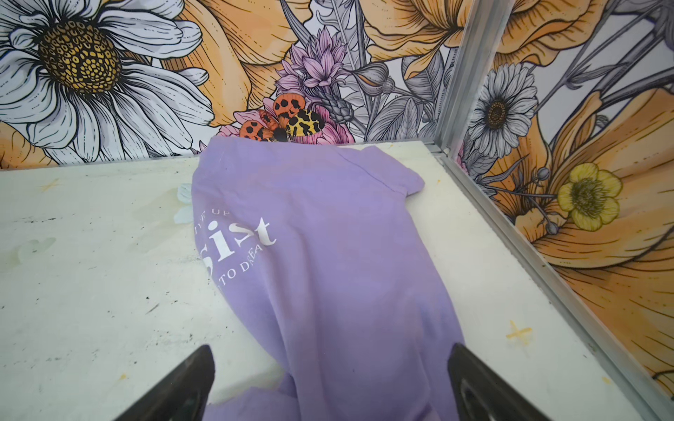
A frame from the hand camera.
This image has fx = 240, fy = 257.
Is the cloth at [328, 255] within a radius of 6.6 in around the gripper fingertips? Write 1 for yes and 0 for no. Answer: 1
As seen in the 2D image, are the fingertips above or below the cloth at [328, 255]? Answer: below
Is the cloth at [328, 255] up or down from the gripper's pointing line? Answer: down
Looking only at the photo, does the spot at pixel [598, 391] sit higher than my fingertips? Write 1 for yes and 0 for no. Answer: 0
